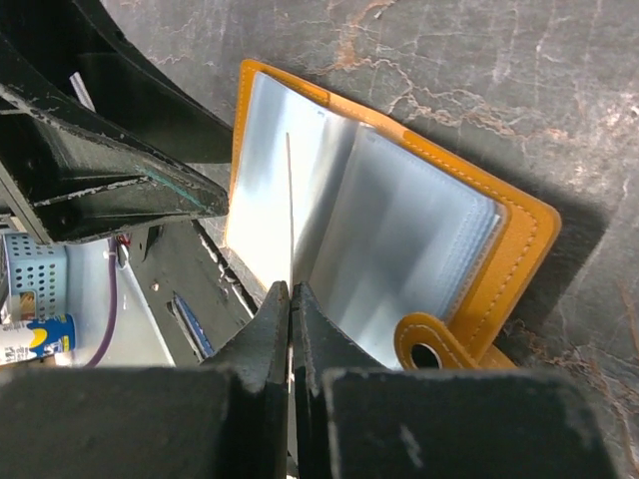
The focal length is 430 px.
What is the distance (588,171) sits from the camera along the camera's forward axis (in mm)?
109

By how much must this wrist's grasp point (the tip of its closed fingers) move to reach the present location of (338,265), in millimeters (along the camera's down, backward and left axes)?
(-7, -20, -17)

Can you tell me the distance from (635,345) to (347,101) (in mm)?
115

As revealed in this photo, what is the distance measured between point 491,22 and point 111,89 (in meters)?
0.17

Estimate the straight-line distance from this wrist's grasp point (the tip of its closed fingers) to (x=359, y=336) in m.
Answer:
0.03

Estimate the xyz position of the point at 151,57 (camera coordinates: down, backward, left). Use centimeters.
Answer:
(-14.4, -33.4, 13.3)

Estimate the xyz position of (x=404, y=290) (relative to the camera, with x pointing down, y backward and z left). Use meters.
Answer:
(0.016, -0.139, -0.027)

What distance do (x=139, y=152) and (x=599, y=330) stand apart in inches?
6.45

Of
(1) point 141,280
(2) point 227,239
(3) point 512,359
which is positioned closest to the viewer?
(3) point 512,359

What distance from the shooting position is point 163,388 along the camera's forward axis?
0.106ft

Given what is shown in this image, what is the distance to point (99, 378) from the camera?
3.2 cm

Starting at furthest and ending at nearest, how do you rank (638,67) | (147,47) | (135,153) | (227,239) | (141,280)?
(141,280) > (147,47) > (227,239) > (135,153) > (638,67)

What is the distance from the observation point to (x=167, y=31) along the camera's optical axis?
304 mm

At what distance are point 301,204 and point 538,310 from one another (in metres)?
0.10

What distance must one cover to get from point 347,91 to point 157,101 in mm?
98

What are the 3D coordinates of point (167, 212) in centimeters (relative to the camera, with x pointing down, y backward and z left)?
(-1.2, -19.1, 6.9)

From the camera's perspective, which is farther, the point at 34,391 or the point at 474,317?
the point at 474,317

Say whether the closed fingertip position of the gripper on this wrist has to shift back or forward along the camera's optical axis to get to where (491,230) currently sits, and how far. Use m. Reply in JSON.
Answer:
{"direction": "back", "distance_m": 0.036}

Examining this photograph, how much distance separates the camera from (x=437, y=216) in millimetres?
127

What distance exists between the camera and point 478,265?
117 millimetres

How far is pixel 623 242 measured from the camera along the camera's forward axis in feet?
0.34

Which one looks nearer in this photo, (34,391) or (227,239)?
(34,391)

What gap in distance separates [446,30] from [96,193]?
15.2 centimetres

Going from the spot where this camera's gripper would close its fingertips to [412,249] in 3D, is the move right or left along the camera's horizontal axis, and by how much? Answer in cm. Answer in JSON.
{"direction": "right", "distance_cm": 3.9}

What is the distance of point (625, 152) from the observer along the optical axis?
0.10 m

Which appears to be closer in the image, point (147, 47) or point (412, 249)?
point (412, 249)

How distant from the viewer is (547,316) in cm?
11.9
